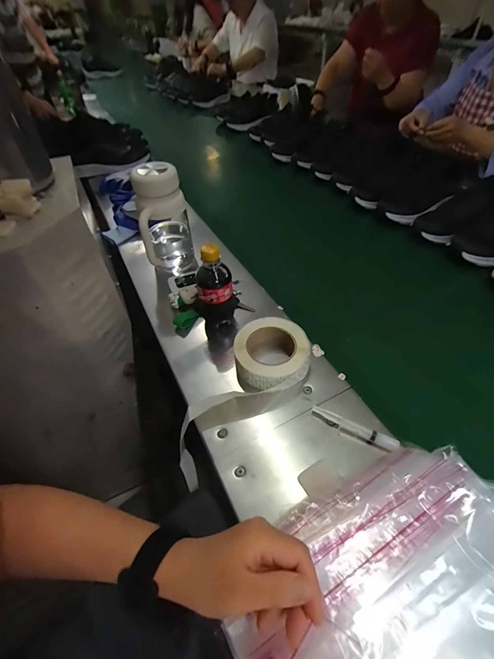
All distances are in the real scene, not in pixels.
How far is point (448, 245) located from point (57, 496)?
86.6 cm

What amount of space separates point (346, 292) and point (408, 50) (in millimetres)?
1187

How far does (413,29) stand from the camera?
3.847 ft

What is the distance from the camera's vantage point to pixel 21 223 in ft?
1.70

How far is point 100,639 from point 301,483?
0.28 m

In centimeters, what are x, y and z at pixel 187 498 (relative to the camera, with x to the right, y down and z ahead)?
(-8.9, 25.2, 45.9)

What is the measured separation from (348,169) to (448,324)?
600 mm

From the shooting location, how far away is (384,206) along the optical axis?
0.83 meters

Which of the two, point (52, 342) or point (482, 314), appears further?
point (482, 314)

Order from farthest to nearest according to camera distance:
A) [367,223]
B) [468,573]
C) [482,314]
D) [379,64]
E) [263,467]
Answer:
[379,64]
[367,223]
[482,314]
[263,467]
[468,573]

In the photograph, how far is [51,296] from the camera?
0.55 metres

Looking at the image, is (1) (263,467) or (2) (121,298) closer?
(1) (263,467)

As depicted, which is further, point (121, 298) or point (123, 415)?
point (123, 415)

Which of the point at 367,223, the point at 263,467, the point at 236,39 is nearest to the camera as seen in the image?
the point at 263,467

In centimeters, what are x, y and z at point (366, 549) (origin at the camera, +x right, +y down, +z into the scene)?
(11.9, 21.7, 30.4)

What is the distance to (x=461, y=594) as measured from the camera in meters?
0.27

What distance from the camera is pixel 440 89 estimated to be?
111.7 cm

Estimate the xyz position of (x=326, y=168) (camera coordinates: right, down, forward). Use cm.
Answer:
(26.0, -52.9, 101.0)

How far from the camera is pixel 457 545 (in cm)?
29.5

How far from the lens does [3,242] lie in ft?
1.56

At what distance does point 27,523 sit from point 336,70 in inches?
69.03

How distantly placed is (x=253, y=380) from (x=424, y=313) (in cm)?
49.3

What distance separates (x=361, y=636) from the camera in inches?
10.32
